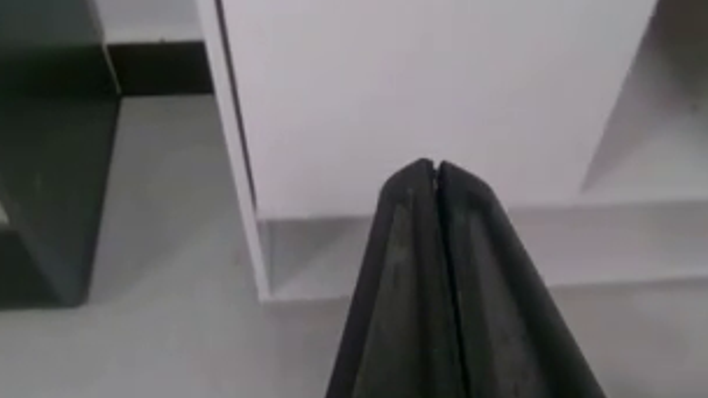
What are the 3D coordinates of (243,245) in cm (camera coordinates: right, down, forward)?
(-9.7, 4.2, 67.8)

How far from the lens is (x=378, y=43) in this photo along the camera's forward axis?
425 mm

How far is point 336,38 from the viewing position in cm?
42.1

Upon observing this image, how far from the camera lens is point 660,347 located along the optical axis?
2.070 feet

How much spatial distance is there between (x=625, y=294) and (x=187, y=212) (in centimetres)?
39.5

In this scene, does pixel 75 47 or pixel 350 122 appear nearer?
pixel 350 122

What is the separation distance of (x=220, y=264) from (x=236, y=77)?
0.843ft

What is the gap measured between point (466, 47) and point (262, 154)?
0.151m

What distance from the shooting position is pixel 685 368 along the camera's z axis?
62.2 centimetres

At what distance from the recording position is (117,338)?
24.82 inches

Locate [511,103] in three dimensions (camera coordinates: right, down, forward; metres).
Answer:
(0.099, -0.059, 0.478)

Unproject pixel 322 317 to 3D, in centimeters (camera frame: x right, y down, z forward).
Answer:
(-2.6, 10.0, 63.7)

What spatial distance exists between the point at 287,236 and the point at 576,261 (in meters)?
0.242

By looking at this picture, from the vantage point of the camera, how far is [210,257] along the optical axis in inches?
26.27

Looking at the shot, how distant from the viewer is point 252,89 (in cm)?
45.2

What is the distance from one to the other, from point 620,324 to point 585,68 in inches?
10.78

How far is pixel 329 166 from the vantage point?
51.5 centimetres

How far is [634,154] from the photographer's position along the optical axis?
58.5 cm

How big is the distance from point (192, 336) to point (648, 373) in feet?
1.244
